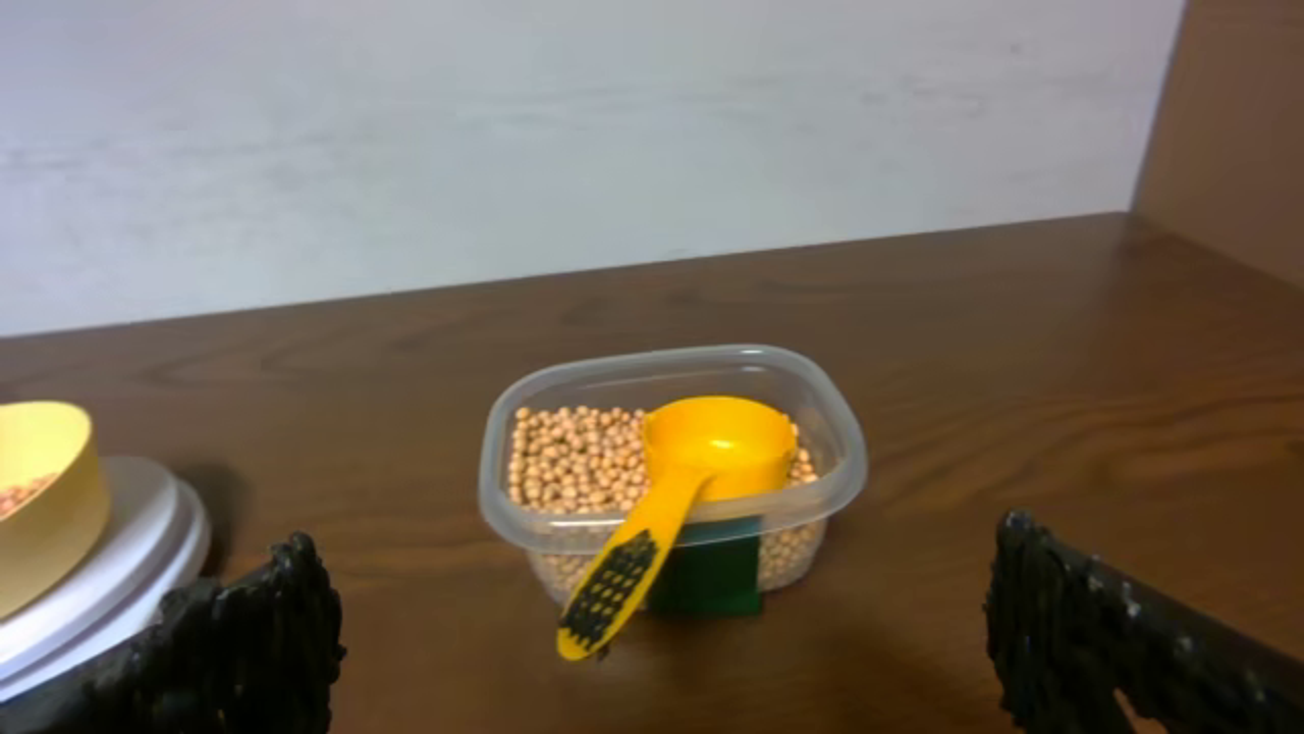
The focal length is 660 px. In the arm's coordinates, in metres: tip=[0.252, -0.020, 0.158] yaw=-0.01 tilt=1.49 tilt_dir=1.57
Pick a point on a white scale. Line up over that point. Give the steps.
White scale: pixel (147, 557)
Where the gripper would land: below the image
Error right in the image ≈ -0.235 m
Error up in the image ≈ 0.146 m
Image right, in the arm's axes = (cos(yaw), sin(yaw)) = (cos(-0.01), sin(-0.01)) = (1.000, -0.010)
Image up, in the arm's axes = (-sin(yaw), cos(yaw)) = (0.010, 1.000)
Move = error right × image right + error up × image up = -0.235 × (1.000, -0.010) + 0.146 × (0.010, 1.000) = (-0.234, 0.148) m
New position = tip + move = (0.252, -0.020) + (-0.234, 0.148) = (0.018, 0.128) m
Length of the move = √((-0.234)² + 0.148²) = 0.277 m
Lined up already (within 0.02 m)? 0.277 ≥ 0.02, so no
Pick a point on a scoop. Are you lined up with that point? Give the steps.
Scoop: pixel (718, 439)
Where the gripper would land: below the image
Error right in the image ≈ 0.023 m
Error up in the image ≈ 0.179 m
Image right, in the arm's axes = (cos(yaw), sin(yaw)) = (cos(-0.01), sin(-0.01)) = (1.000, -0.010)
Image up, in the arm's axes = (-sin(yaw), cos(yaw)) = (0.010, 1.000)
Move = error right × image right + error up × image up = 0.023 × (1.000, -0.010) + 0.179 × (0.010, 1.000) = (0.025, 0.179) m
New position = tip + move = (0.252, -0.020) + (0.025, 0.179) = (0.277, 0.159) m
Length of the move = √(0.025² + 0.179²) = 0.181 m
Lined up (within 0.02 m)? 0.181 ≥ 0.02, so no
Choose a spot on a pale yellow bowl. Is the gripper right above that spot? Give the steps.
Pale yellow bowl: pixel (51, 529)
Where the gripper would land: below the image
Error right in the image ≈ -0.249 m
Error up in the image ≈ 0.131 m
Image right, in the arm's axes = (cos(yaw), sin(yaw)) = (cos(-0.01), sin(-0.01)) = (1.000, -0.010)
Image up, in the arm's axes = (-sin(yaw), cos(yaw)) = (0.010, 1.000)
Move = error right × image right + error up × image up = -0.249 × (1.000, -0.010) + 0.131 × (0.010, 1.000) = (-0.248, 0.133) m
New position = tip + move = (0.252, -0.020) + (-0.248, 0.133) = (0.004, 0.113) m
Length of the move = √((-0.248)² + 0.133²) = 0.281 m
Lined up (within 0.02 m)? 0.281 ≥ 0.02, so no
